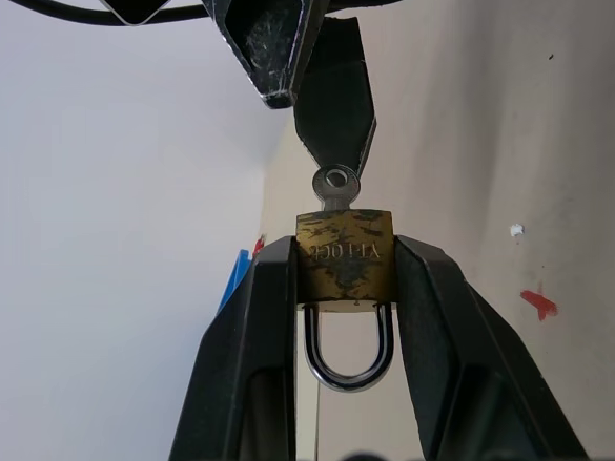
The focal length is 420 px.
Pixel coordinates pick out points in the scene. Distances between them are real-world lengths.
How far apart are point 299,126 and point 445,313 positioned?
0.087 m

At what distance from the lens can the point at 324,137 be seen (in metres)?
0.134

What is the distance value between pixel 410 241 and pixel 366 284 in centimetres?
1.5

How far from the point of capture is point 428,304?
0.240ft

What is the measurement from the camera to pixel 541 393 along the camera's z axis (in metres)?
0.059

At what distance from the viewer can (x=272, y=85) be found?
8.8cm

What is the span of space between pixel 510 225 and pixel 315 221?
3.82 inches

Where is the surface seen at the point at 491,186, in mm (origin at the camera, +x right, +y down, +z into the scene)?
(77, -19, 172)

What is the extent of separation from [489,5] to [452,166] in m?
0.082

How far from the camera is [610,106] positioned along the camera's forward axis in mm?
124

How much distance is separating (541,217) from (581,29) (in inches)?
2.64

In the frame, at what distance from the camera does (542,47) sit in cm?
15.9

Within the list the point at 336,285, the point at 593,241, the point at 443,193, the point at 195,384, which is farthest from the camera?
the point at 443,193

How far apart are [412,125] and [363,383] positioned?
198 mm

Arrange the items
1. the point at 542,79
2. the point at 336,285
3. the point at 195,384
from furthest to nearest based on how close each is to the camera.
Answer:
the point at 542,79, the point at 336,285, the point at 195,384

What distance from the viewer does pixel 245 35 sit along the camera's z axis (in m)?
0.084

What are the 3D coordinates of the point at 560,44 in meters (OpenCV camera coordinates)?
(0.093, -0.069, 0.150)

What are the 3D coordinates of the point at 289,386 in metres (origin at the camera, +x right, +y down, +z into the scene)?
(-0.003, 0.024, 0.063)

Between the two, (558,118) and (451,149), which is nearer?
(558,118)

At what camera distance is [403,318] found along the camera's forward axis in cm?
8.7

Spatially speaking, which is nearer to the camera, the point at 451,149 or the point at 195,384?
the point at 195,384

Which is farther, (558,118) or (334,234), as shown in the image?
(558,118)

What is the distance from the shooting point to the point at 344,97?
13.5cm
